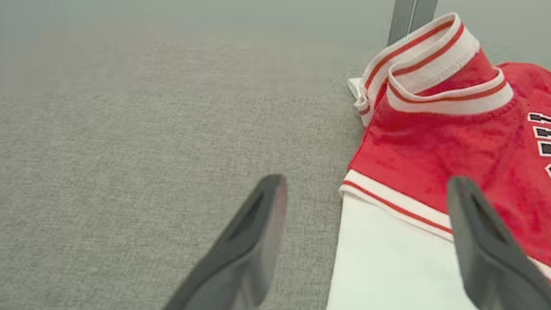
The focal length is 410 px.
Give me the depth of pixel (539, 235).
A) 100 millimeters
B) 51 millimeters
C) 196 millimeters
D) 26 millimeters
C)
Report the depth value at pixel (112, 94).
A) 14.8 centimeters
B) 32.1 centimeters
B)
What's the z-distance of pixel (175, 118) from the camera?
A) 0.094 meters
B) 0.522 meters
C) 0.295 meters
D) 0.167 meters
C)
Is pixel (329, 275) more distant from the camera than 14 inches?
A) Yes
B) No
B)
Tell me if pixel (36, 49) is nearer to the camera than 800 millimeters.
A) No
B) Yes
B)
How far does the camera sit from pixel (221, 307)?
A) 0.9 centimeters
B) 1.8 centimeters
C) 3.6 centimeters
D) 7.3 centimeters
D)
